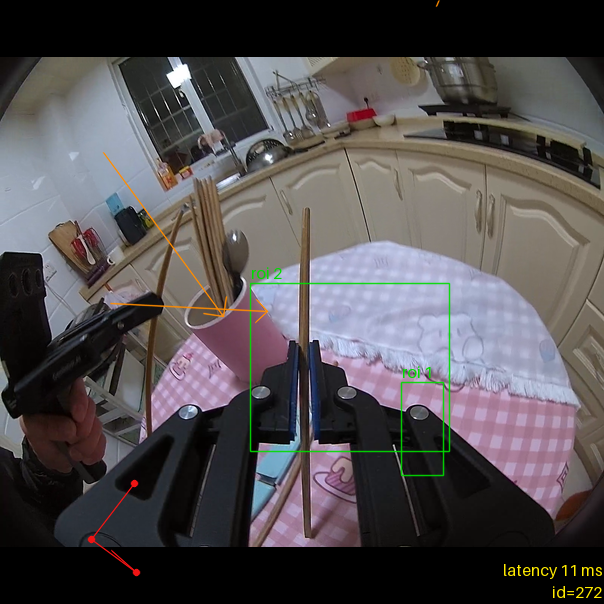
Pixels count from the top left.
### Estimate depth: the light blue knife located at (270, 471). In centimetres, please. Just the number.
17.3

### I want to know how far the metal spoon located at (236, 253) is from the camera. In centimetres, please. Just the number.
24.2

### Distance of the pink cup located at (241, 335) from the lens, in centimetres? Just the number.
22.5

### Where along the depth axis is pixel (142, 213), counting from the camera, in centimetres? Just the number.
126.2

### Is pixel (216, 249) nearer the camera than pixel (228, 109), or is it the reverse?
pixel (216, 249)

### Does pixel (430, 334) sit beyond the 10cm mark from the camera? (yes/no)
yes

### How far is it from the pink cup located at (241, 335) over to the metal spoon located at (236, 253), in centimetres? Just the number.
8.7

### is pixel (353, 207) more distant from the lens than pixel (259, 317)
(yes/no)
yes

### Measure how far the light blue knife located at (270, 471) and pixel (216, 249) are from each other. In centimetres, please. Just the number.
24.8

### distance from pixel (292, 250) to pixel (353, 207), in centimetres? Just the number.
43.9

